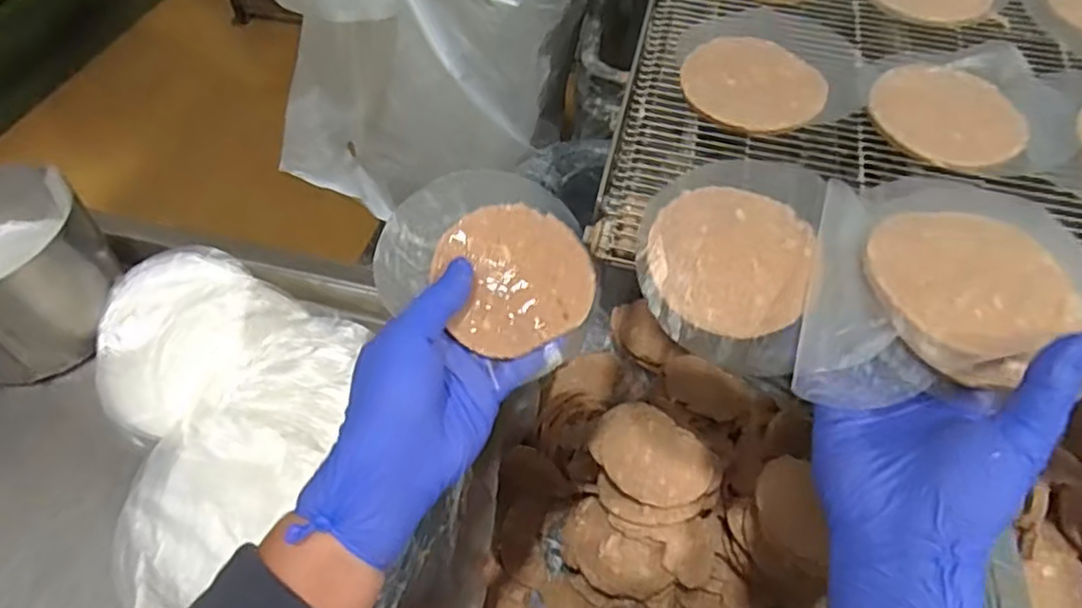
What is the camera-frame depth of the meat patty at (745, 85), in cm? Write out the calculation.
Opposite edges: (683, 60), (825, 107)
Real size parallel to the image plane ~ 9.5 cm
Apparent size = sqrt((825 - 683)**2 + (107 - 60)**2) = 150 px
Focal length ~ 670 px
Depth = focal length * real size / apparent size = 670 * 9.5 / 150 = 42.4 cm
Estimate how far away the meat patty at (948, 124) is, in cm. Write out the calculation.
Opposite edges: (868, 96), (1028, 139)
Real size parallel to the image plane ~ 10.0 cm
Apparent size = sqrt((1028 - 868)**2 + (139 - 96)**2) = 166 px
Depth = focal length * real size / apparent size = 670 * 10.0 / 166 = 40.4 cm
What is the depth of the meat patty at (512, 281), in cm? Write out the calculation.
Opposite edges: (429, 278), (596, 278)
Real size parallel to the image plane ~ 8.9 cm
Apparent size = 596 - 429 = 167 px
Depth = focal length * real size / apparent size = 670 * 8.9 / 167 = 35.7 cm
